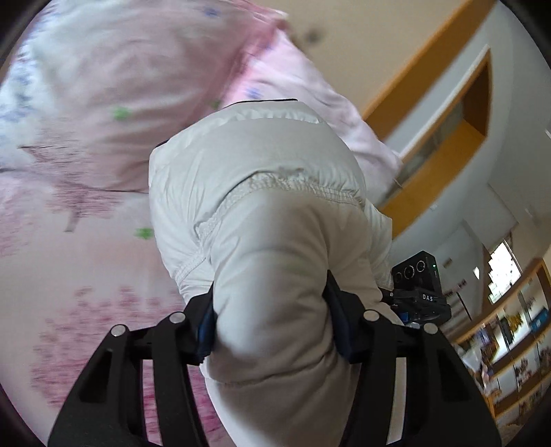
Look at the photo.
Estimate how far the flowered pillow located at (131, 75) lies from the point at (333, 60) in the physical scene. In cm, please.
The distance is about 41.7 cm.

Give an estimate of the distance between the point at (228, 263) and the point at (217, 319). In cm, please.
Roughly 2.6 cm.

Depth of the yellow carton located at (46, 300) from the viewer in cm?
I can't spot any yellow carton.

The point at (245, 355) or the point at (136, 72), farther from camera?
The point at (136, 72) is deeper.

